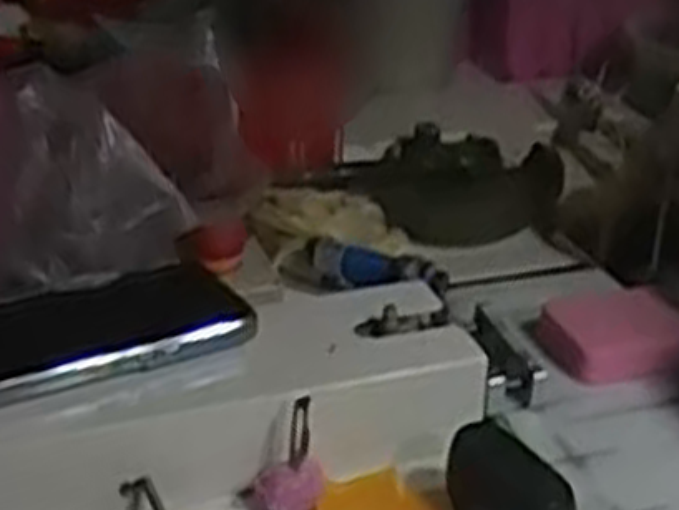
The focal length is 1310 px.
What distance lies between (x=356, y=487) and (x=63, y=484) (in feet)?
0.376

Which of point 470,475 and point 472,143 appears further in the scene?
point 472,143

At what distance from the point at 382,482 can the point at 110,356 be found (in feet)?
0.392

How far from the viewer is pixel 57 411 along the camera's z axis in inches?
20.09

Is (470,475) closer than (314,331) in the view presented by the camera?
Yes

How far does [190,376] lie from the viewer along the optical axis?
536 millimetres

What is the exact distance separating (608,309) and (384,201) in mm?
206

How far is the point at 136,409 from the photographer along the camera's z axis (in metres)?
0.512

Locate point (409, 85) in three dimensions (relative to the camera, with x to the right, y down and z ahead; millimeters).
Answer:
(51, -125, 967)

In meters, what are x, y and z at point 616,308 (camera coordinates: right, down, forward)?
(0.128, 0.025, 0.602)

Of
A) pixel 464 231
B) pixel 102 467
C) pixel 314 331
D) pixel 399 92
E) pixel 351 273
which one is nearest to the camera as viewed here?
pixel 102 467

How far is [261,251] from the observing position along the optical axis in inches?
26.57

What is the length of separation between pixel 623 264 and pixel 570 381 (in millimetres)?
135

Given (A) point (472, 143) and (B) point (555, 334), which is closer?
(B) point (555, 334)

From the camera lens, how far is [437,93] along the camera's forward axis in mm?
981

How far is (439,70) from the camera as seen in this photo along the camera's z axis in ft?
3.186

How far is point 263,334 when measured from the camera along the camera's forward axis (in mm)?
547

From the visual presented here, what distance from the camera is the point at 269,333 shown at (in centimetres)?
54.9

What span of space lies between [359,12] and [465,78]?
110mm

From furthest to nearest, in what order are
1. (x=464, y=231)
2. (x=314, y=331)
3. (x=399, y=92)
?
(x=399, y=92)
(x=464, y=231)
(x=314, y=331)

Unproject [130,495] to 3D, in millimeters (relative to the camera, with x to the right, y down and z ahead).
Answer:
(-82, 94, 512)

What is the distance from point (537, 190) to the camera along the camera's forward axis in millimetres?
757

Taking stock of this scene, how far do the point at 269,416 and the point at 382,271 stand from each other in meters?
0.135
